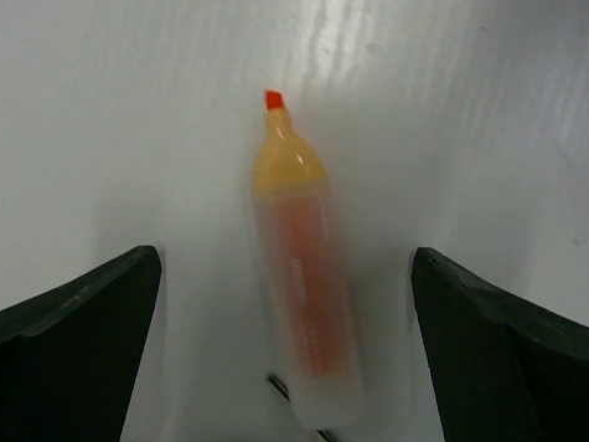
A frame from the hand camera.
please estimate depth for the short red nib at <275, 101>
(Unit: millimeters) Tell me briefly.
The range from the camera to the short red nib at <275, 101> is 144 mm.
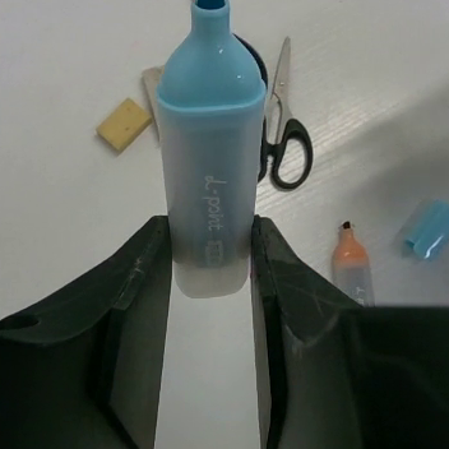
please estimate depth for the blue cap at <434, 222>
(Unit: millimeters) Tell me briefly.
The range from the camera to the blue cap at <434, 222> is 340 mm.
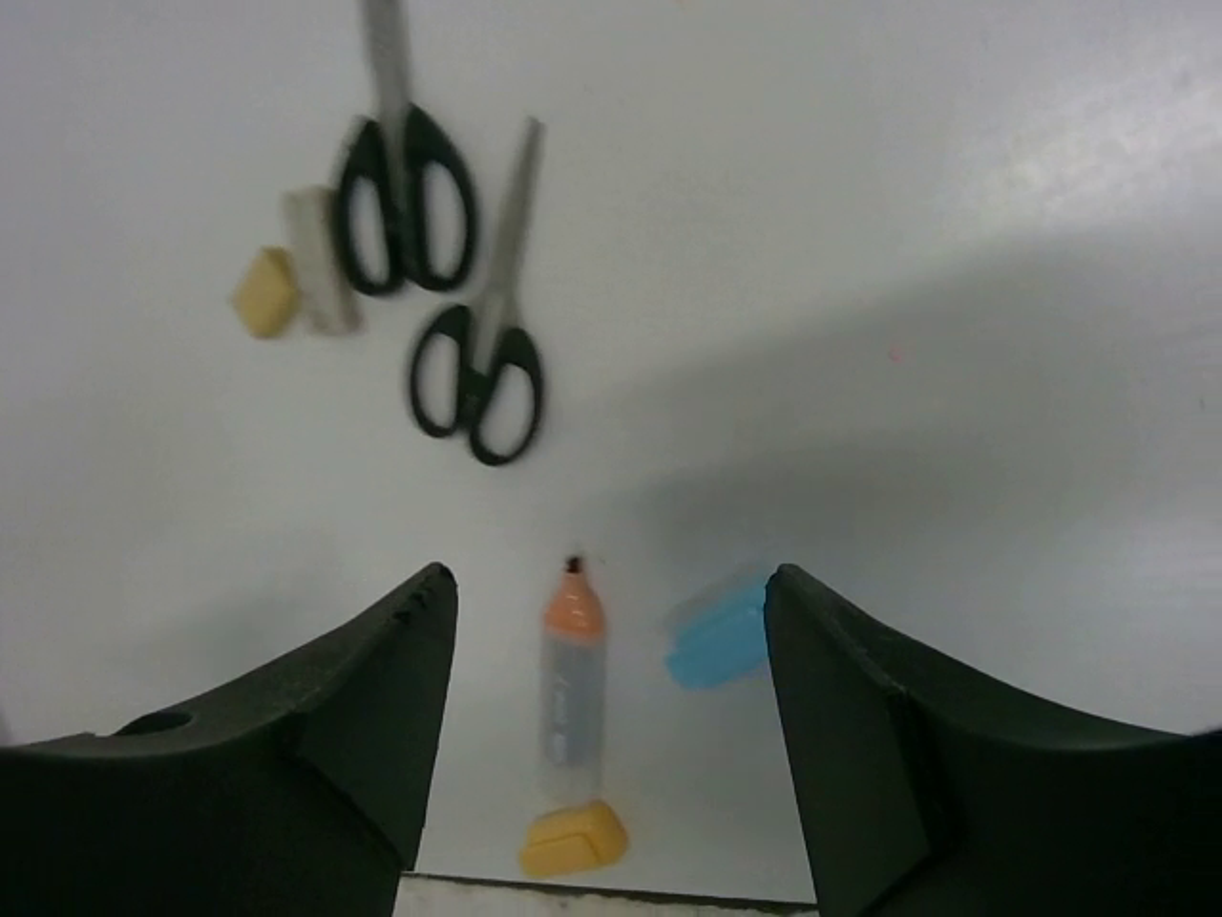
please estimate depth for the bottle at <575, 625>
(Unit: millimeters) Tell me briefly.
The range from the camera to the bottle at <575, 625> is 266 mm.
